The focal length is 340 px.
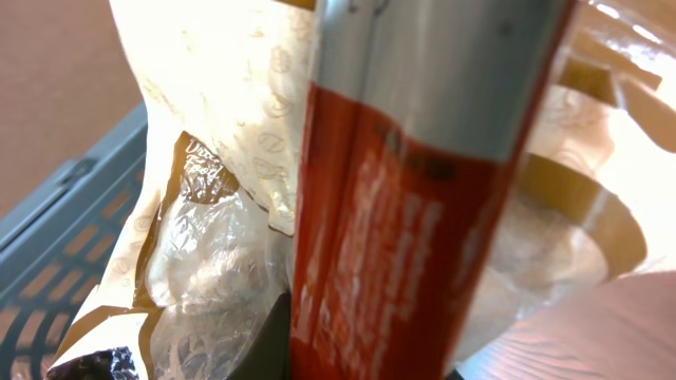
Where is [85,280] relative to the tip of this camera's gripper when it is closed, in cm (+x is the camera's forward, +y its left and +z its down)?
(16.9, 19.7, 3.6)

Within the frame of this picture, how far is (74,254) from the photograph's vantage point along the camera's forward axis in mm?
246

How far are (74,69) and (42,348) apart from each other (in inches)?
9.09

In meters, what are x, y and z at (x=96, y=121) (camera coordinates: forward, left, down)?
(0.340, 0.243, -0.070)

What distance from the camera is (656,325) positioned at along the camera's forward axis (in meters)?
0.462

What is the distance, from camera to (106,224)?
25.8 cm

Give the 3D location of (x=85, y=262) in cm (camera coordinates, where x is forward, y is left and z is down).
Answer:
(25.6, 19.2, 5.3)

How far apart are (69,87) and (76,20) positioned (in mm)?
57

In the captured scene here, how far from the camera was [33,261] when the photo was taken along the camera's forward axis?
0.224 metres

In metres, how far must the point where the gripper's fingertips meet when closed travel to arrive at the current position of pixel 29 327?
0.270

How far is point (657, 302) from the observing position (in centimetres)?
47.3

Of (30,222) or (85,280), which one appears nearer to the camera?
(30,222)

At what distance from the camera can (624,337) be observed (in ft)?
1.496

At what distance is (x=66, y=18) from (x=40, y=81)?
0.185 ft

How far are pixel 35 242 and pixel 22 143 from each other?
12.7 centimetres

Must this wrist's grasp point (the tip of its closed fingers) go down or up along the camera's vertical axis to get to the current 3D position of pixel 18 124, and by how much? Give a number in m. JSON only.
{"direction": "up", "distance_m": 0.090}

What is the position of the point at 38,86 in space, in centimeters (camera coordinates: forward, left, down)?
(28.2, 25.0, -8.8)

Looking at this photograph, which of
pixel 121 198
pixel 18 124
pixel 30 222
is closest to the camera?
pixel 30 222

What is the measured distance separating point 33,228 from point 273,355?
0.798 feet

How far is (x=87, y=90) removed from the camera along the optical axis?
31.7cm

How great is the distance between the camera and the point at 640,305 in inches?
18.55

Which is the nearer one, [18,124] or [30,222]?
[30,222]

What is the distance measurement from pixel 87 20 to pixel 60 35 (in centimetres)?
2.5

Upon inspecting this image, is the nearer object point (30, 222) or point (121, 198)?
point (30, 222)

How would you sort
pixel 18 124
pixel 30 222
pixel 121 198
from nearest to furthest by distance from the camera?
pixel 30 222 → pixel 121 198 → pixel 18 124

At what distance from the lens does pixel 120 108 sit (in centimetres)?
35.5
